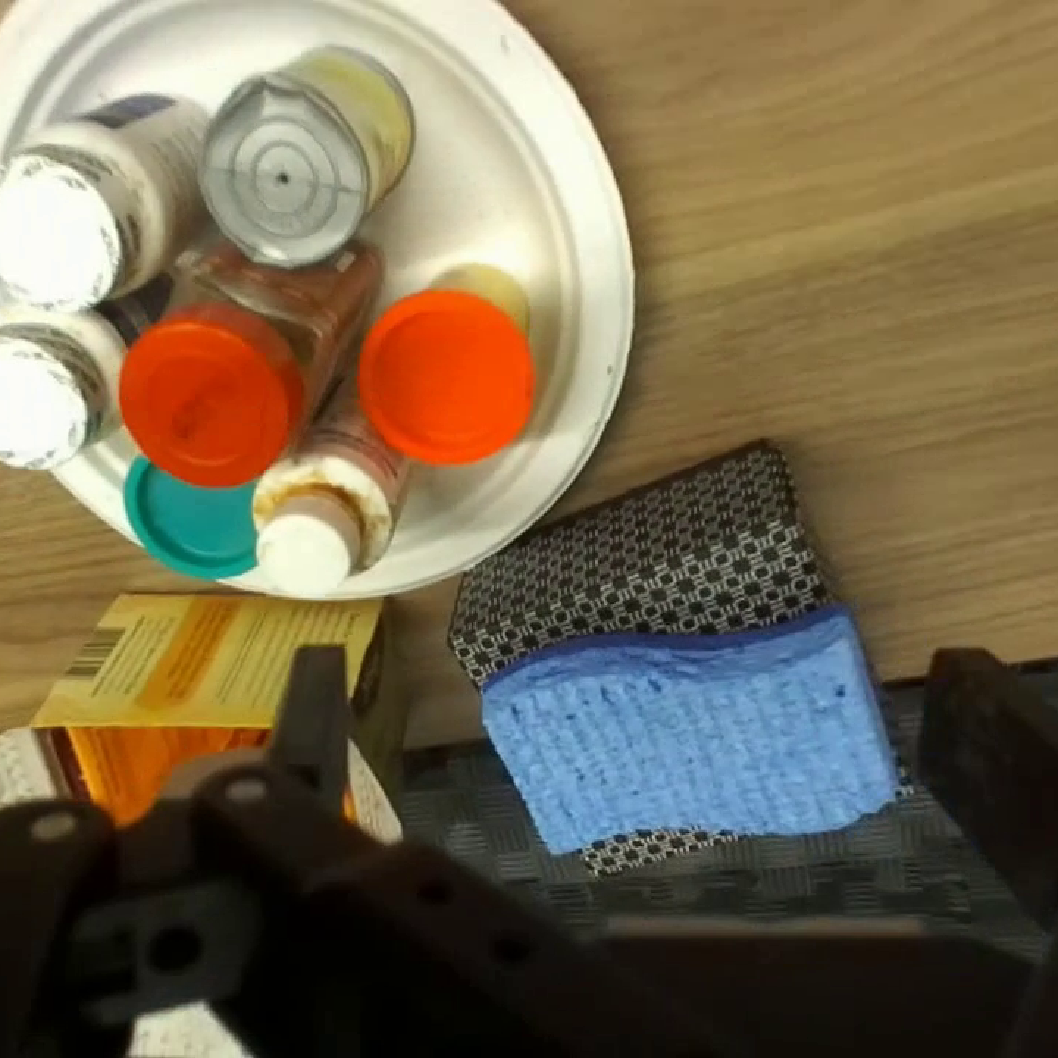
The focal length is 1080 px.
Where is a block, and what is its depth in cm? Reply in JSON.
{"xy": [648, 562], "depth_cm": 32.1}
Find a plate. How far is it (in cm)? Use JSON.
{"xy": [504, 191], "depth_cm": 32.5}
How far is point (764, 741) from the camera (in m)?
0.31
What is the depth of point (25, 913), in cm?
9.5
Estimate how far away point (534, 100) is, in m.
0.29
